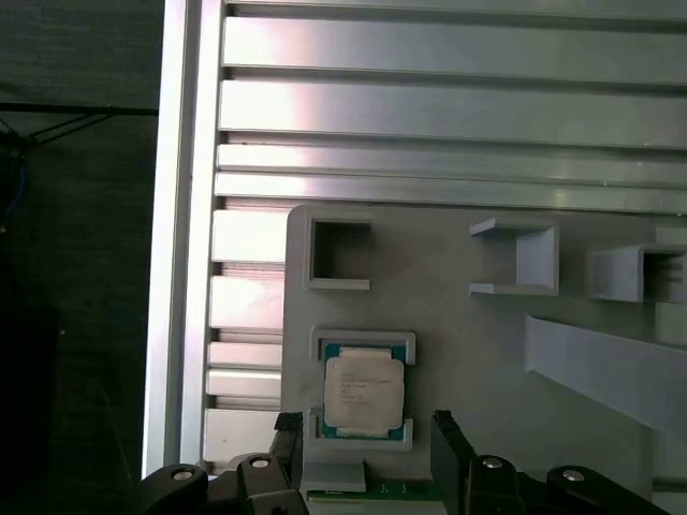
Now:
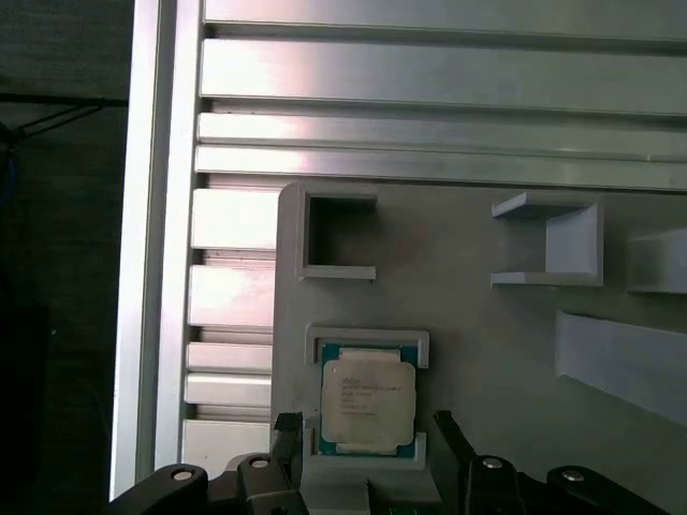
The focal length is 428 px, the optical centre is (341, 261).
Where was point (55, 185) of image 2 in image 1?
[64, 190]
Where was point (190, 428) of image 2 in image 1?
[211, 416]
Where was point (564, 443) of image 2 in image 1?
[532, 429]
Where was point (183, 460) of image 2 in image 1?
[204, 444]
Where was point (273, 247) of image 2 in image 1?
[282, 260]
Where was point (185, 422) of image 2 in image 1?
[206, 411]
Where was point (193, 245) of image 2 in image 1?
[213, 258]
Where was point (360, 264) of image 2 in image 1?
[357, 275]
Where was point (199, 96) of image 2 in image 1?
[218, 129]
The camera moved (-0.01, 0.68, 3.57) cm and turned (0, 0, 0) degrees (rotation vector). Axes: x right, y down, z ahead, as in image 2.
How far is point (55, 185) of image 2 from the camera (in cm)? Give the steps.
In image 1: (64, 190)
Lens distortion: small
With the camera's turn undone = (64, 190) rotated by (0, 0, 0) degrees = (64, 190)
Parallax in x = 64 - 55 = 9 px, too small to triangulate
Depth by eye ≈ 108.1 cm
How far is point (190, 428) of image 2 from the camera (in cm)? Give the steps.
In image 1: (211, 416)
Lens distortion: small
With the camera's turn undone = (211, 416) rotated by (0, 0, 0) degrees = (211, 416)
Parallax in x = 211 - 190 = 21 px
Pixels from centre = 211 - 341 = -130 px
Depth = (focal length · move right - pixels from centre · move ahead) / parallax = (428 · (-0.01) - (-130) · 3.57) / 21 = (-4.28 - (-464.1)) / 21 = 459.82 / 21 = 21.9 cm
